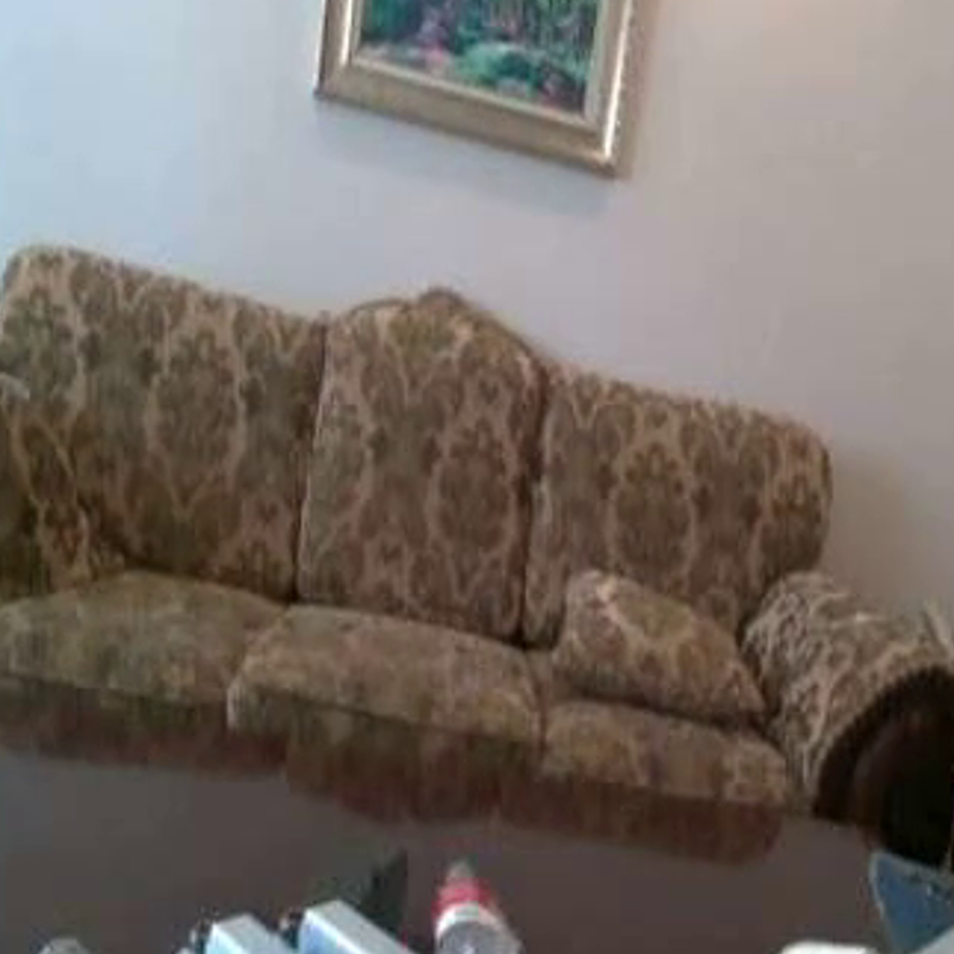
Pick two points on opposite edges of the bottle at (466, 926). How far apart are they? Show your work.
Physical size: about 7.2 cm
Edge pixels: (434, 932), (507, 919)
Apparent size = sqrt((507 - 434)^2 + (932 - 919)^2) = 74 px
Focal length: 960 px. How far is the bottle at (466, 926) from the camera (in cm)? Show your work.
Distance from the camera = focal length * physical size / apparent size = 960 * 7.2 / 74 = 93.4 cm
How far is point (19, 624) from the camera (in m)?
1.737
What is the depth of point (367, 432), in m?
2.361
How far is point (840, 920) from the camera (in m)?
1.220
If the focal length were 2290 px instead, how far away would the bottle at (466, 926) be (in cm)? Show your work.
Distance from the camera = focal length * physical size / apparent size = 2290 * 7.2 / 74 = 222.8 cm
